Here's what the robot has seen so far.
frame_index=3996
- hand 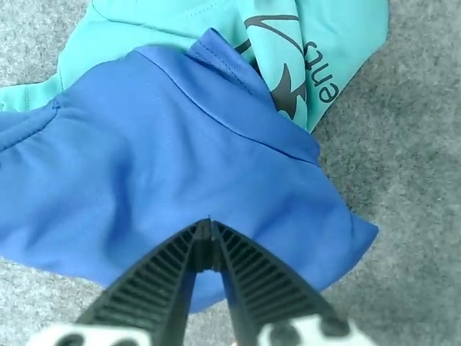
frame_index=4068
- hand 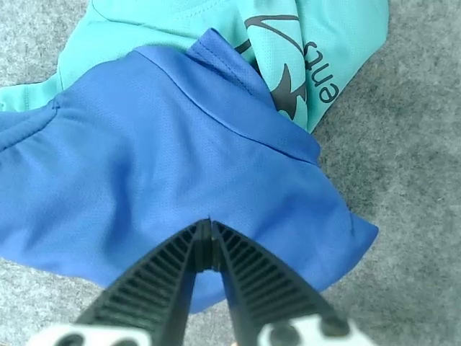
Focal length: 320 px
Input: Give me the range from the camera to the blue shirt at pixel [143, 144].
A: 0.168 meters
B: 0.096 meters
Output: A
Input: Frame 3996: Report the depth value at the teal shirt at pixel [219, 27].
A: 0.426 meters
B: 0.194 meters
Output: B
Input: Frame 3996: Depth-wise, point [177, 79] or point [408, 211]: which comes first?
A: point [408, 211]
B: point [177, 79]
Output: B
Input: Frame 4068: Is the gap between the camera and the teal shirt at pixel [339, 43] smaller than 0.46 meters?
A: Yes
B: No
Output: A
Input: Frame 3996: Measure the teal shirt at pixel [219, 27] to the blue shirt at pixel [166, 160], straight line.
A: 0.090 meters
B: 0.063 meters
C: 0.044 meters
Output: A
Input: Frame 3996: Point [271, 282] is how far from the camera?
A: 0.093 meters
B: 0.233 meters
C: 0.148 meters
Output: A
